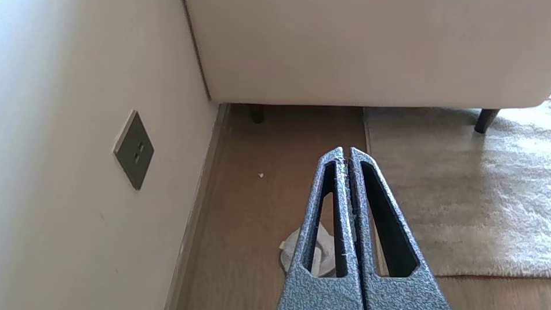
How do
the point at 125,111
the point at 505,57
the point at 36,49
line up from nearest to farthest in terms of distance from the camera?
the point at 36,49
the point at 125,111
the point at 505,57

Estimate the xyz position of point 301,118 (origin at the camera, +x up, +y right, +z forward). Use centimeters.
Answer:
(10.6, 7.7, 113.3)

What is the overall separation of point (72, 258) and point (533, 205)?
96.0 cm

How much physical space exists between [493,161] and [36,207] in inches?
39.50

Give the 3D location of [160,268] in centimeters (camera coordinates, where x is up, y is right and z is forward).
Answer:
(-19.9, -20.0, 67.0)

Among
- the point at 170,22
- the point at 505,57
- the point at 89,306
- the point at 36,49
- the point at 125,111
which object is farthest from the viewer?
the point at 505,57

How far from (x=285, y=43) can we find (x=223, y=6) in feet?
0.47

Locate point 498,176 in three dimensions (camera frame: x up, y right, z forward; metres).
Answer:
(-0.056, 0.581, 0.934)

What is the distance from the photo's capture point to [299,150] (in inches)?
41.31

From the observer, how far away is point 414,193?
916 mm

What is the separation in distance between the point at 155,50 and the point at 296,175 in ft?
1.56

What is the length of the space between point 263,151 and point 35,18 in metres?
0.71

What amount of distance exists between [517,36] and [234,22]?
593mm

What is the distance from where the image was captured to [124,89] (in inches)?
21.49

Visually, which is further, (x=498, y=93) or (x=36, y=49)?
(x=498, y=93)

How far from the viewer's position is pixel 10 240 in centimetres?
34.4

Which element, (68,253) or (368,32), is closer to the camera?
(68,253)

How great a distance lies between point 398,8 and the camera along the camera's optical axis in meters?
0.75

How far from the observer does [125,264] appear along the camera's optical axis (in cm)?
54.7

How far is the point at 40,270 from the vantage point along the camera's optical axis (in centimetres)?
37.9

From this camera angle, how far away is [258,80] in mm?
908

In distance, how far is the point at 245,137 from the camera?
3.587 ft

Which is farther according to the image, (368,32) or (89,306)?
(368,32)
